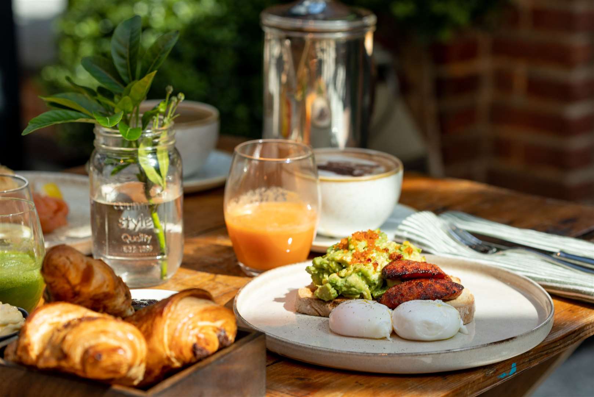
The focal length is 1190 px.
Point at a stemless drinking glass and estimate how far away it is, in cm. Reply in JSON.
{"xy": [271, 203], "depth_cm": 113.6}
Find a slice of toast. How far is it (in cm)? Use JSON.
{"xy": [325, 308], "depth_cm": 98.7}
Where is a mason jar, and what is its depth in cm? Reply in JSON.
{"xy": [136, 204], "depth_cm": 106.9}
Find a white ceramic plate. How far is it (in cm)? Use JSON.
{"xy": [483, 345], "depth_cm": 90.4}
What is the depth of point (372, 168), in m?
1.240
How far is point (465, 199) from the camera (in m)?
1.427
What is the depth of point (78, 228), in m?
1.228
